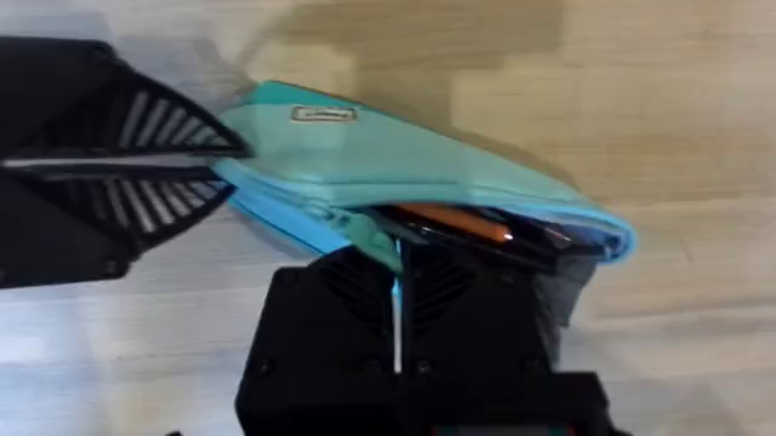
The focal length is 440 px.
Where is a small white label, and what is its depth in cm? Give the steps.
Pixel: (308, 114)
Endpoints: (292, 114), (355, 114)
Span in the image = 355 - 292 = 63 px
True span ≈ 3.2 cm
Distance = focal length × true span / span in the image = 440 × 3.2 / 63 = 22.3 cm
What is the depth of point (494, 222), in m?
0.252
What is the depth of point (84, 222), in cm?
15.9
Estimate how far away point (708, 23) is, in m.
0.277
